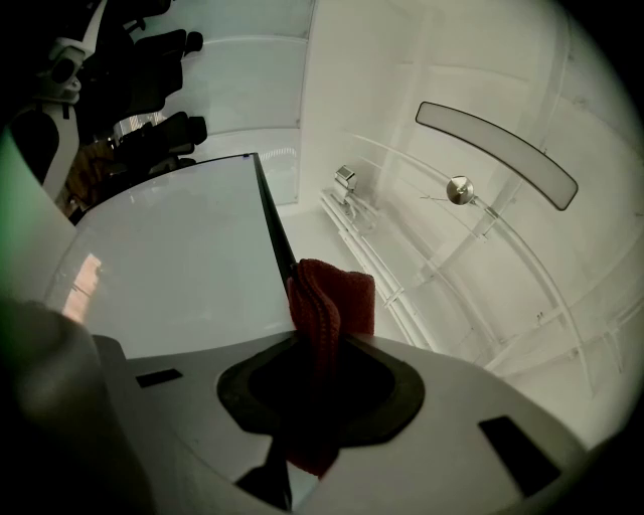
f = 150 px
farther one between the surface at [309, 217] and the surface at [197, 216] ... surface at [309, 217]
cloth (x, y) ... [329, 302]
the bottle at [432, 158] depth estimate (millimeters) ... Can't see any bottle
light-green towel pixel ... Light-green towel not visible
